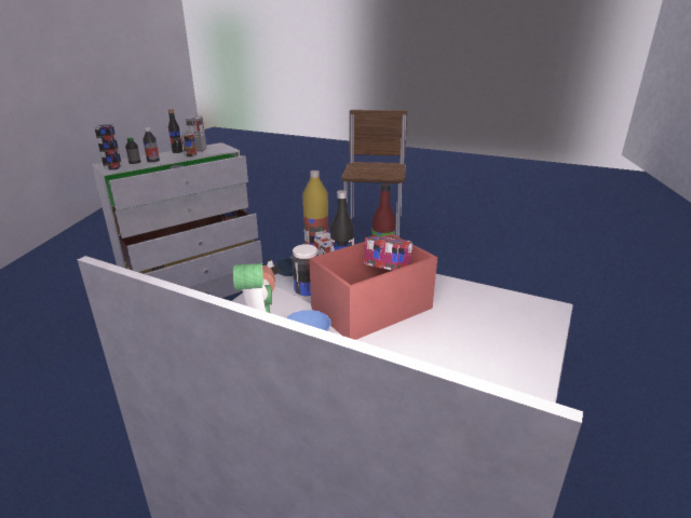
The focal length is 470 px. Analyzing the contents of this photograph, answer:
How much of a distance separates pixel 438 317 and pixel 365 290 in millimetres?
277

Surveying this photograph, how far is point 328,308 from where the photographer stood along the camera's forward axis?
1.321m

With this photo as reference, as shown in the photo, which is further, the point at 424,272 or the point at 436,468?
the point at 424,272

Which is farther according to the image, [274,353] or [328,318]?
[328,318]

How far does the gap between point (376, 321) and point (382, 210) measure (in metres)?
0.397

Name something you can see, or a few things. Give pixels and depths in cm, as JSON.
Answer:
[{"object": "bottle", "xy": [314, 208], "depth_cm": 162.5}, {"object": "box", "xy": [387, 253], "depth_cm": 135.4}, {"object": "jar", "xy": [302, 268], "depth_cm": 143.1}]

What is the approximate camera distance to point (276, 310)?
141.0 cm

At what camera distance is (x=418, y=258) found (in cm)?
140.2

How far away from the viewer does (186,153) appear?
2504 mm

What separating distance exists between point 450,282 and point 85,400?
1624 mm

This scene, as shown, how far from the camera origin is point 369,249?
4.588 feet

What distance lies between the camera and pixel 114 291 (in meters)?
0.944

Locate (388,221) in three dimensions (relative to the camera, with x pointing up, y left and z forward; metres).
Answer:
(0.119, -0.136, 1.529)

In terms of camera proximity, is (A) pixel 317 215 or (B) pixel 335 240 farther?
(A) pixel 317 215

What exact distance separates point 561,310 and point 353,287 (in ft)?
2.138

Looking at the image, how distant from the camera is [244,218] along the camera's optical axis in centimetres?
262.7

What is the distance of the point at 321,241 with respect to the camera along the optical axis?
5.183 ft

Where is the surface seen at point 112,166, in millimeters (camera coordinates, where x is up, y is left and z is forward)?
(460, 1159, 2303)
